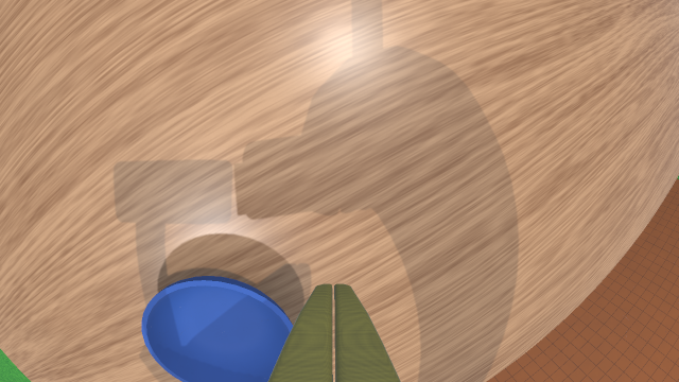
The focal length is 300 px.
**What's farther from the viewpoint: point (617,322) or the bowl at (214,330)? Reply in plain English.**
Of point (617,322) and the bowl at (214,330), the one with the larger depth is point (617,322).

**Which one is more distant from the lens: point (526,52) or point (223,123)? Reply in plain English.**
Of the pair point (526,52) and point (223,123), the one farther out is point (526,52).

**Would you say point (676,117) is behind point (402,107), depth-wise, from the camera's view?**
yep

